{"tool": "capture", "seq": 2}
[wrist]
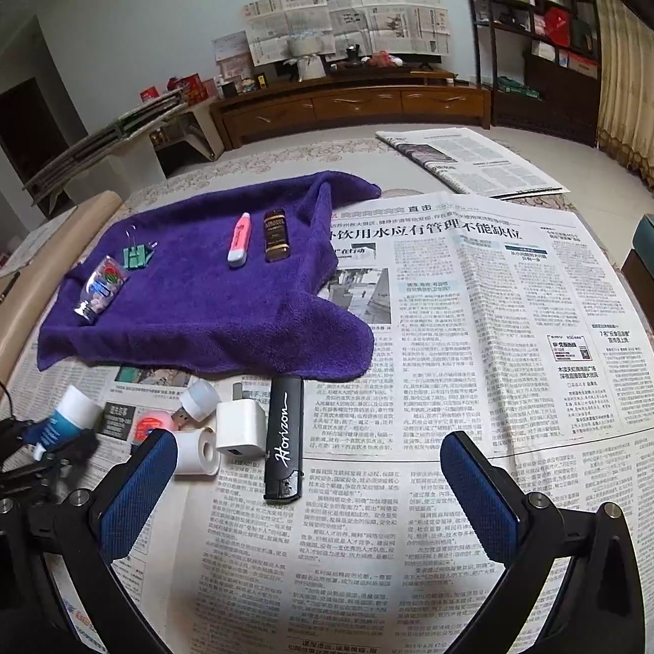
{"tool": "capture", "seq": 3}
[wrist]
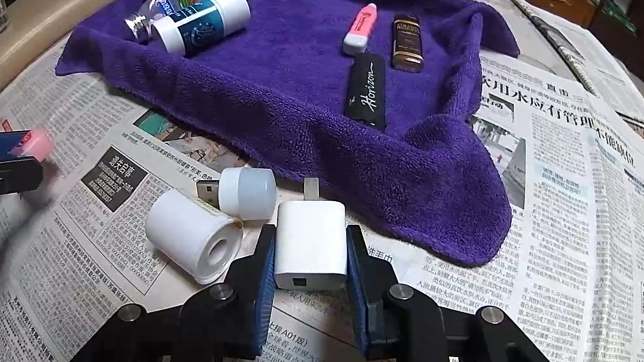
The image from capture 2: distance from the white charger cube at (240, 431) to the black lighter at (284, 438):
2.5 cm.
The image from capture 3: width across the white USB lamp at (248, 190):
2.1 cm.
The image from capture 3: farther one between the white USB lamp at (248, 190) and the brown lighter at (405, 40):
The brown lighter.
